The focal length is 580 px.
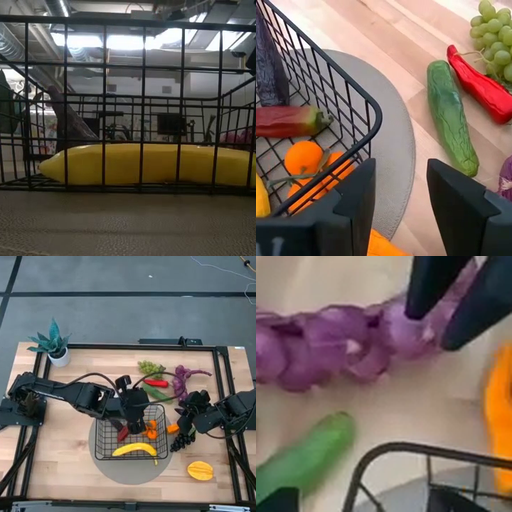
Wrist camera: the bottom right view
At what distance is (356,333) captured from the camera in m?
0.416

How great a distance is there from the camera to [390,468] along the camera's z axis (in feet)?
1.496

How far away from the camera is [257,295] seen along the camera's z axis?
0.559m

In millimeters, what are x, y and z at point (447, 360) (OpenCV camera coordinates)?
(50, -19, 493)

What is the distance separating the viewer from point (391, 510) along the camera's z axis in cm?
43.6

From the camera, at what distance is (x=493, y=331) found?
0.497 metres

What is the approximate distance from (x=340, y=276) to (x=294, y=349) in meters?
0.154

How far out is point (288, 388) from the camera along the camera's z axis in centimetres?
45.0

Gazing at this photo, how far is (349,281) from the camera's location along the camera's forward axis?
0.553 m

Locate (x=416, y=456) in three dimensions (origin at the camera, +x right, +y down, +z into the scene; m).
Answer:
(0.024, 0.057, 0.460)

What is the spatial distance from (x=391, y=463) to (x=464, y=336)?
177 millimetres

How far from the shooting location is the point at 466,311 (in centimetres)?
30.1

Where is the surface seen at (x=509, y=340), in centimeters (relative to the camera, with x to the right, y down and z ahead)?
(9.9, -3.4, 48.5)

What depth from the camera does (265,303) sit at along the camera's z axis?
55.2 centimetres
